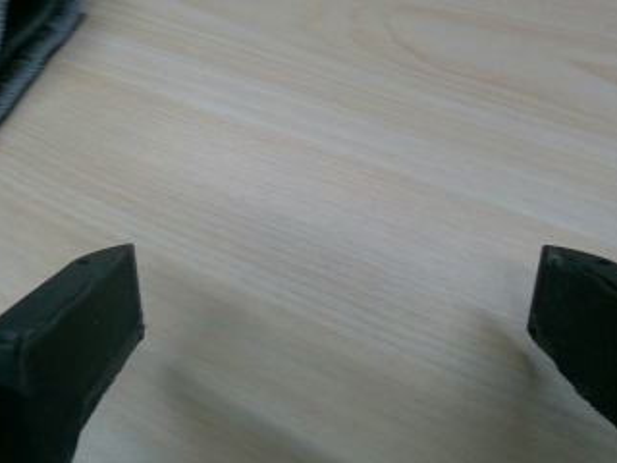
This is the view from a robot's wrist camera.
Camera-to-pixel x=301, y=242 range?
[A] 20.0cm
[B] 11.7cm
[B] 11.7cm
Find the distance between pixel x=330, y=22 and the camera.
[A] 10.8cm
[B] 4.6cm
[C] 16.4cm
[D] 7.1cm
[C] 16.4cm
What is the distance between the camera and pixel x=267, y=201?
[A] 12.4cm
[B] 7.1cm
[A] 12.4cm
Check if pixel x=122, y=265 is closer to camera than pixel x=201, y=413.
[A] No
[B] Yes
[B] Yes
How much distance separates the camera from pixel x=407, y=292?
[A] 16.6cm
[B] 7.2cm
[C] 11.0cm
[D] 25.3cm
[C] 11.0cm
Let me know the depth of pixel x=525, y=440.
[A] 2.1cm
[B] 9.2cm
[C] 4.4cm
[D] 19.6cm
[B] 9.2cm
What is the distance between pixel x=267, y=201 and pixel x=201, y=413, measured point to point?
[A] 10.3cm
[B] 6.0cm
[B] 6.0cm
